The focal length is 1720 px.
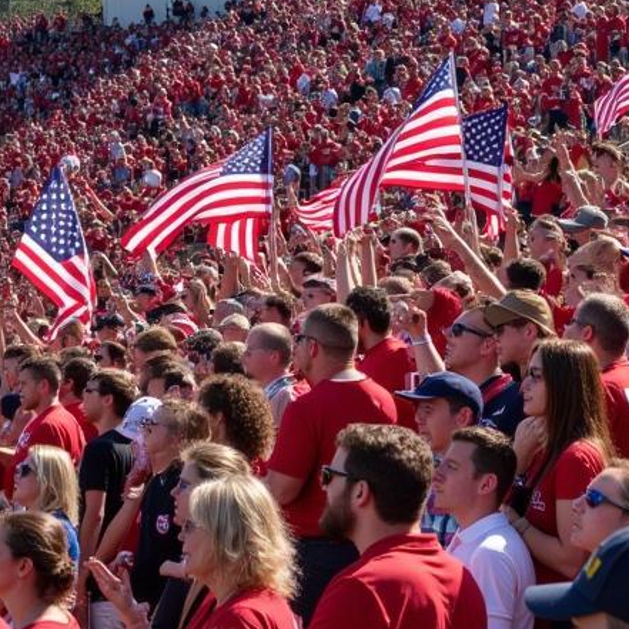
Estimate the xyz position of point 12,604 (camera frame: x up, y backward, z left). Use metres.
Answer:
(-0.94, -5.72, 0.98)

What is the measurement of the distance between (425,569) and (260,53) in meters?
32.4

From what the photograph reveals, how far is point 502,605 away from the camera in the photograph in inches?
209

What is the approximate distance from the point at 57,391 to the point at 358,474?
5.07 metres

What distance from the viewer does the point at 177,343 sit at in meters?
11.0

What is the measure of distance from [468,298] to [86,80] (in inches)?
1351

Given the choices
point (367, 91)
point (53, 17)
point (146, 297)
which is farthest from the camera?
point (53, 17)

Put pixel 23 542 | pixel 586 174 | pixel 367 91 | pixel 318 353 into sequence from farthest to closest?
1. pixel 367 91
2. pixel 586 174
3. pixel 318 353
4. pixel 23 542

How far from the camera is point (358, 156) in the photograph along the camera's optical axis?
23959mm

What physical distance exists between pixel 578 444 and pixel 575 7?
20828 millimetres

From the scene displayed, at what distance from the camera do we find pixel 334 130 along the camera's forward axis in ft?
87.3

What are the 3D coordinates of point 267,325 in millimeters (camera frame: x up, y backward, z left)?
(-54, -8459, 229)

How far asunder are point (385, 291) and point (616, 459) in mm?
4126

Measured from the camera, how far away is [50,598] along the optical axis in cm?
574

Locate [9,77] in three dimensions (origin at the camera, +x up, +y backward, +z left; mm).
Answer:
(6250, -45528, 8039)

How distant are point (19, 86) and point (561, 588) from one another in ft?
140

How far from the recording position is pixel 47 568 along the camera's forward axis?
18.6 feet

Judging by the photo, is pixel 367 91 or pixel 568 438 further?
pixel 367 91

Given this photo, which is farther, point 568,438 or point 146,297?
point 146,297

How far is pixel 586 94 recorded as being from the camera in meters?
22.1

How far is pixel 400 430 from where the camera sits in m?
5.07

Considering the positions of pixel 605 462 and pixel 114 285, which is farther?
pixel 114 285

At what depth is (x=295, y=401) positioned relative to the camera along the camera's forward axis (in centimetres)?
714
